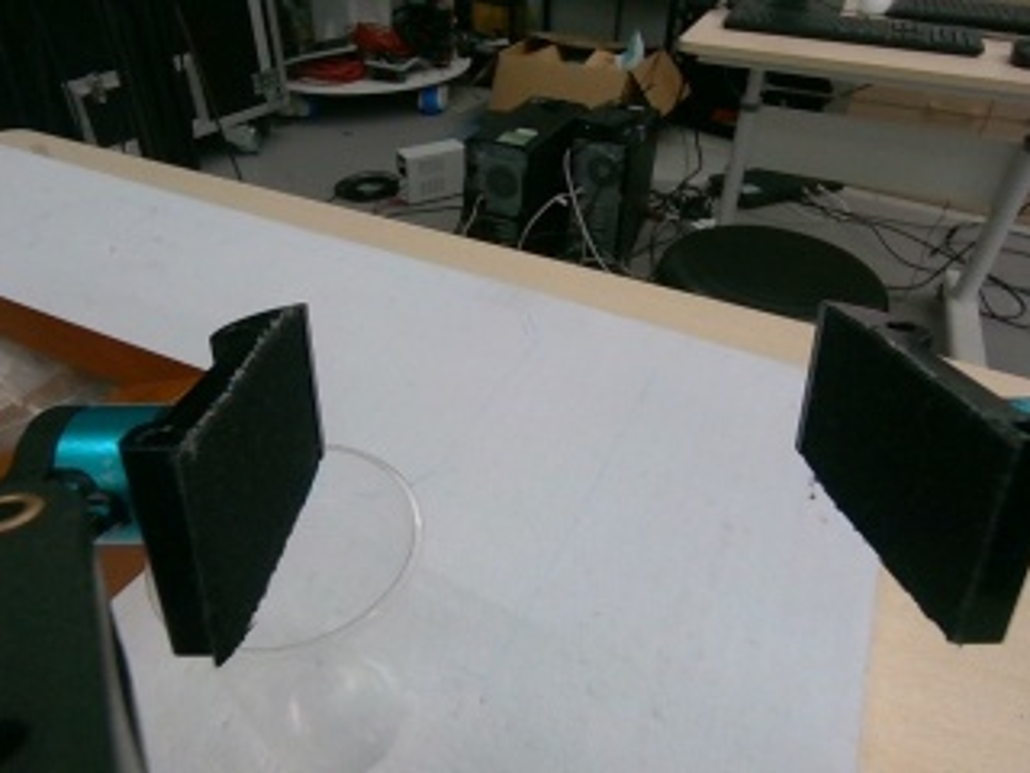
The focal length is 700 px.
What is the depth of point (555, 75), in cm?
259.5
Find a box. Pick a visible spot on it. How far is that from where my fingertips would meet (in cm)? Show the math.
Where the fingertips would meet: at (560, 426), depth ≈ 11.2 cm
Box: at (558, 69), depth ≈ 258.2 cm
Forward = object depth - fingertip depth = 258.2 - 11.2 = 247.0 cm
Right of the fingertips ≈ 18.8 cm
Down from the fingertips ≈ -117.5 cm
Total distance = √(forward² + right² + down²) = √(247.0² + 18.8² + (-117.5)²) = 274.2 cm
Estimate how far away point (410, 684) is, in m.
0.25
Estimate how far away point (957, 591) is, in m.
0.08
